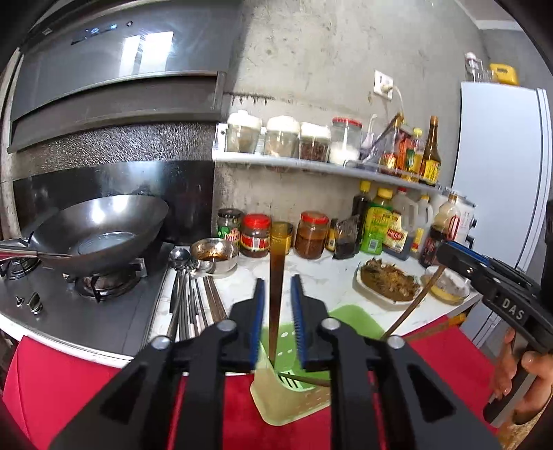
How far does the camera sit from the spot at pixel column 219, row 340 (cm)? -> about 6.4 centimeters
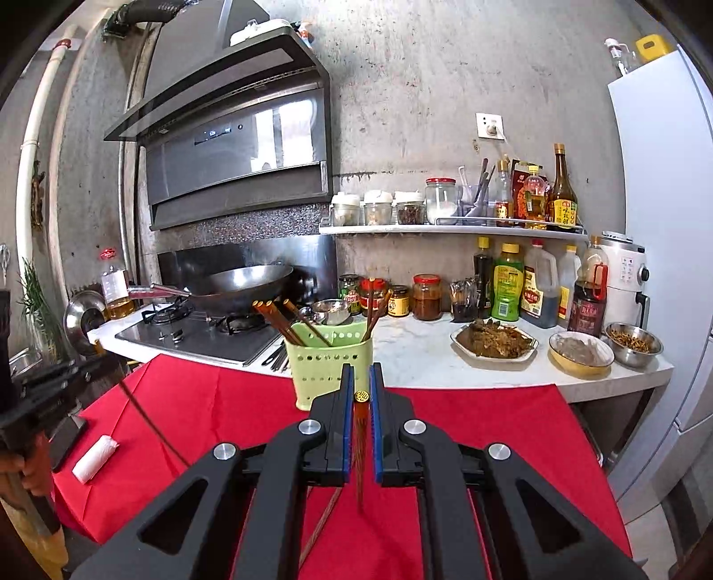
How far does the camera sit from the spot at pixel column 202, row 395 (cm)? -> about 49.1 centimeters
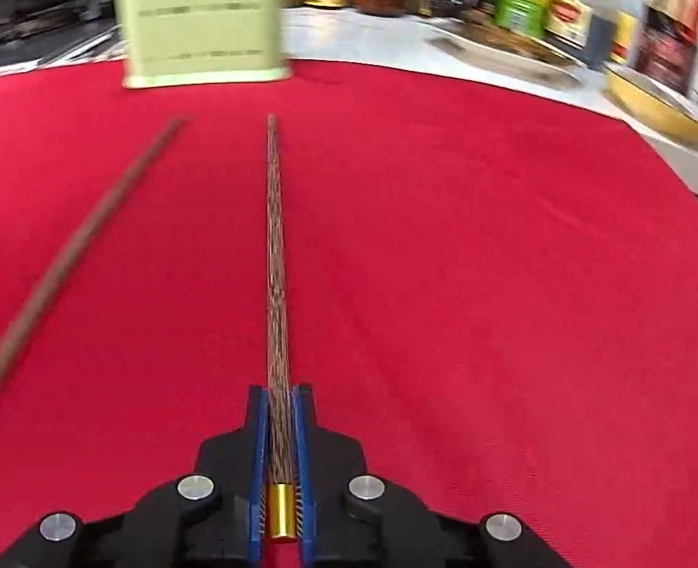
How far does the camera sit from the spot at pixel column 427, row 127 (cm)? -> about 30.3 centimeters
